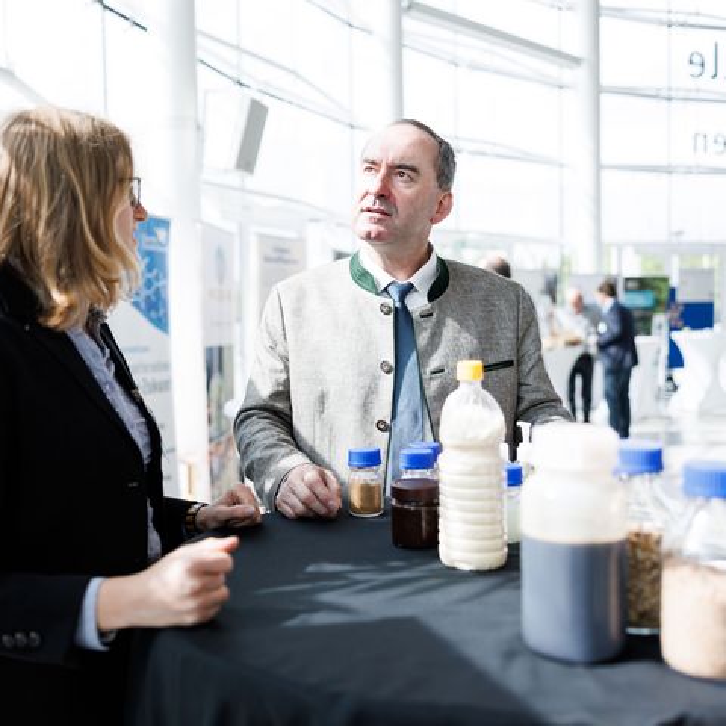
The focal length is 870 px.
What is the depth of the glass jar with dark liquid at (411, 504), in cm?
136.3
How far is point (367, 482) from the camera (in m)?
1.62
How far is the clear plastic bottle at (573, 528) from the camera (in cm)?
90.1
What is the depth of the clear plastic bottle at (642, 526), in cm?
97.3
